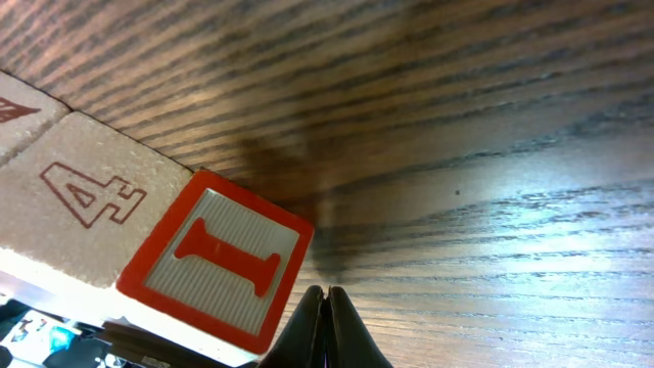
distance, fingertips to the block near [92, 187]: 2.5 in
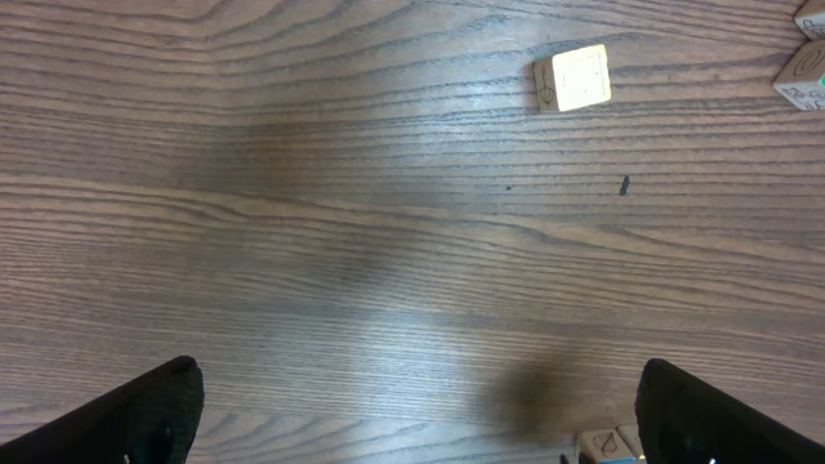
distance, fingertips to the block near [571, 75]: 7.7 in
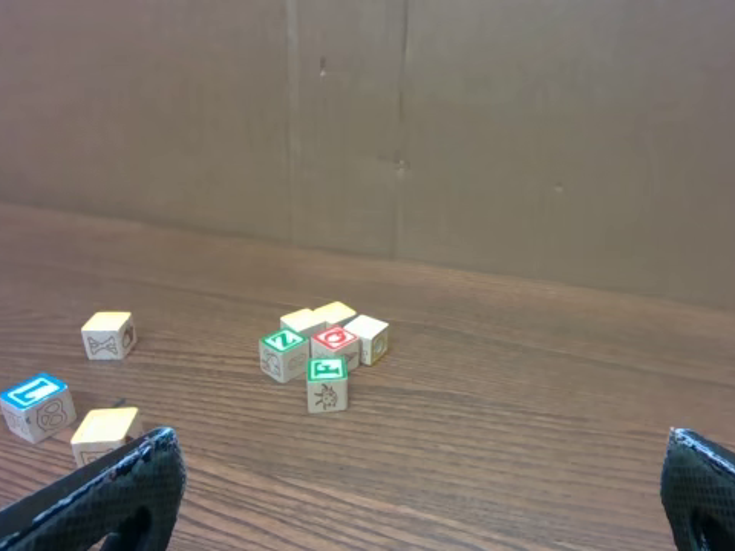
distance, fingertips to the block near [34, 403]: 14.0 in
